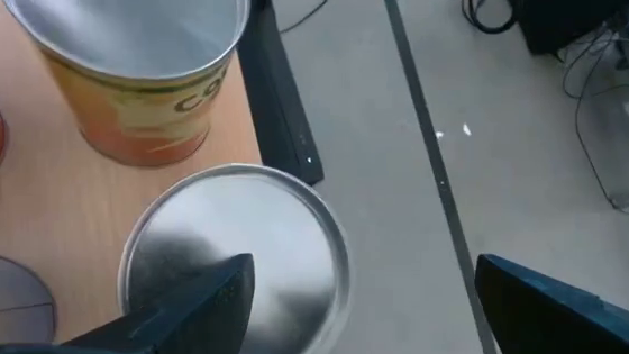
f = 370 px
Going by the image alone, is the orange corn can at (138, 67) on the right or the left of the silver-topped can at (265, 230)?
left

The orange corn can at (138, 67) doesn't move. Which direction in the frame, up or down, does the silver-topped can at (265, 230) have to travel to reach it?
up

